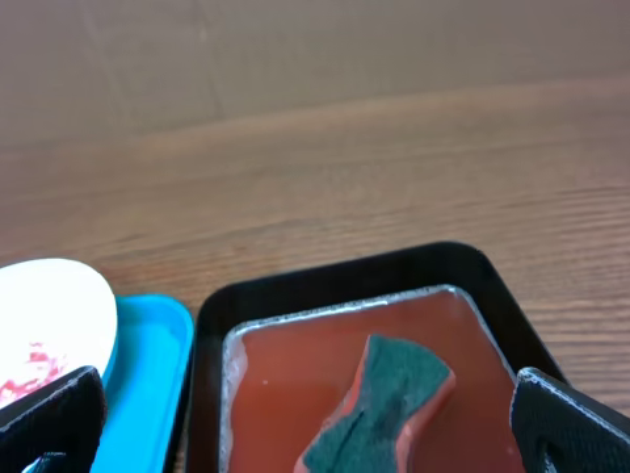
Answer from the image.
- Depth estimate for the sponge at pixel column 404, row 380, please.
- Approximately 9.2 inches.
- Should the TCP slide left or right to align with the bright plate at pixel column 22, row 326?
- Left.
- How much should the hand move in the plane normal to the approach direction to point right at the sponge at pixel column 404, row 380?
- 2.1 inches right, 3.9 inches down.
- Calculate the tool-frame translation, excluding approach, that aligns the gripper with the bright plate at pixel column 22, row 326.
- 8.5 inches left, 4.9 inches down.
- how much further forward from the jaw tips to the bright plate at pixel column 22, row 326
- Approximately 7.4 inches.
